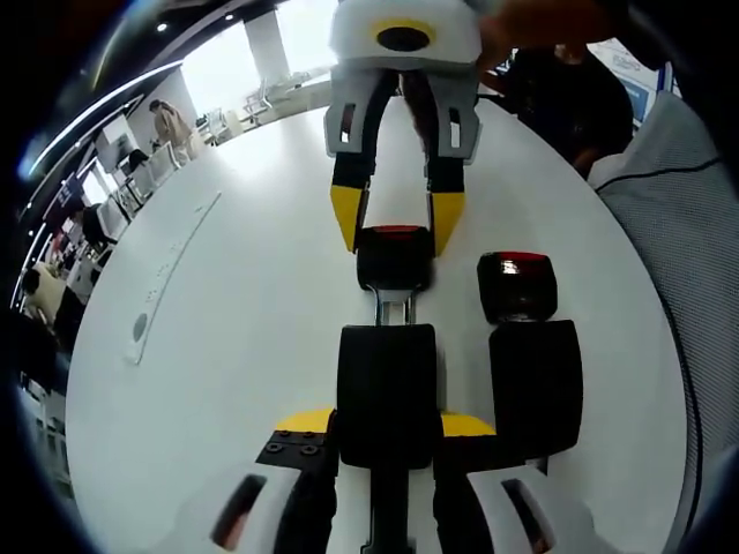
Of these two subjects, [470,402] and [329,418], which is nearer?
[329,418]

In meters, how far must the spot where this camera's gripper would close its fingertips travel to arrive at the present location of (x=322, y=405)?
0.042

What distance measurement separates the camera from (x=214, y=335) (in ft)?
0.548

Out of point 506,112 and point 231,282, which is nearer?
point 231,282

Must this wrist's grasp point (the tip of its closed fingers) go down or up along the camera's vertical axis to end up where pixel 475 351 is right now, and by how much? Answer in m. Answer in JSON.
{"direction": "up", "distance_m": 0.024}

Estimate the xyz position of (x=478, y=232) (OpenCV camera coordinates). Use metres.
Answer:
(0.082, -0.051, 0.189)

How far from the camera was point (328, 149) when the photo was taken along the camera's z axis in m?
0.133

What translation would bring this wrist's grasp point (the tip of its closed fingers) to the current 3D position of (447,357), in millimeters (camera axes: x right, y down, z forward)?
(36, -21, 22)

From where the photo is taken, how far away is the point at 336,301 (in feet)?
0.555

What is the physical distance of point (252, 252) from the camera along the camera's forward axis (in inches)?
8.40

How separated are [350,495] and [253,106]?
3.897 meters

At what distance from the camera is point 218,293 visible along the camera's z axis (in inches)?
7.50

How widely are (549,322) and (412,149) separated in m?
0.286

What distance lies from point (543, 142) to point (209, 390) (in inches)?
22.40

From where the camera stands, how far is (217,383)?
0.469 feet

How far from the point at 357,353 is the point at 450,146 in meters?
0.131

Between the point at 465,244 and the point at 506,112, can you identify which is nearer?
the point at 465,244

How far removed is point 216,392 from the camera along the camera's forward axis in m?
0.139

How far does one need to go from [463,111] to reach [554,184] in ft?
0.669

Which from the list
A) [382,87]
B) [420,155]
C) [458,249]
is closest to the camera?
[382,87]

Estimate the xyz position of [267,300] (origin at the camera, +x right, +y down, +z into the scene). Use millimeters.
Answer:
(-89, 5, 178)

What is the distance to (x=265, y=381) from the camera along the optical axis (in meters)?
0.142

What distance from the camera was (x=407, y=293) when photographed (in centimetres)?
15.8

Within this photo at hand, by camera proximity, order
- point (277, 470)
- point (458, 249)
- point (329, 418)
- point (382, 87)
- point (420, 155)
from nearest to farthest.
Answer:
point (277, 470) → point (329, 418) → point (382, 87) → point (458, 249) → point (420, 155)

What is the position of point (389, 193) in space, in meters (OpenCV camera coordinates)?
(0.009, -0.102, 0.233)

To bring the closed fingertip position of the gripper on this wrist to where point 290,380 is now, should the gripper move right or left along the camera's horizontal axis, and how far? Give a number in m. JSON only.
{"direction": "left", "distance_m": 0.061}
